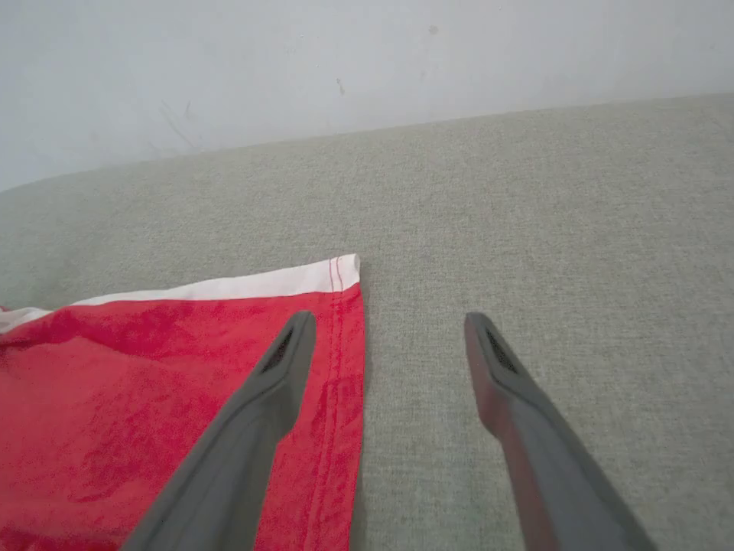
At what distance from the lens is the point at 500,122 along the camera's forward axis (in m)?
0.337

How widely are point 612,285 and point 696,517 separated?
0.106 m

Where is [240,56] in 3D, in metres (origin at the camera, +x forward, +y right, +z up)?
(0.480, -0.160, 0.277)

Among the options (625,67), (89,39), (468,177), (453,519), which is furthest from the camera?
(89,39)

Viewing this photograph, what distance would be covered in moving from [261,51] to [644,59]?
1.518ft

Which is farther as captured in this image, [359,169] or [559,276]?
[359,169]

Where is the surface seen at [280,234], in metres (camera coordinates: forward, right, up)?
(0.273, -0.062, 0.029)

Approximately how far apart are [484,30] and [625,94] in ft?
0.653

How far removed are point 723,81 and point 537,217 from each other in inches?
16.58

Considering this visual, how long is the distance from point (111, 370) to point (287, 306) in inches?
3.66

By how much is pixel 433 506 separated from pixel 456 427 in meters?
0.032

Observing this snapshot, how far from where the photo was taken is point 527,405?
7.5 cm

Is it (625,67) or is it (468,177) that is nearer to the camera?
(468,177)

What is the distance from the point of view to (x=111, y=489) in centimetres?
15.7

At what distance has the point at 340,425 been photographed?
0.170m

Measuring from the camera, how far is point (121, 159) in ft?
2.090

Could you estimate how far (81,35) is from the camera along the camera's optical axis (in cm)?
48.4

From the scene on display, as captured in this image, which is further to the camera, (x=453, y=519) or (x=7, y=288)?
(x=7, y=288)

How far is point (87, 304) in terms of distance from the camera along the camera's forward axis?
253 mm

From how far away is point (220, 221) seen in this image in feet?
0.988

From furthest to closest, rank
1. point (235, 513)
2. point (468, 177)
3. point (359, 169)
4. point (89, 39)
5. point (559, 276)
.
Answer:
point (89, 39) → point (359, 169) → point (468, 177) → point (559, 276) → point (235, 513)

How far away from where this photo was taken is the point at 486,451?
6.04 inches

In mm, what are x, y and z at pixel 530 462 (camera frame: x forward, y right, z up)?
(65, 29, -34)
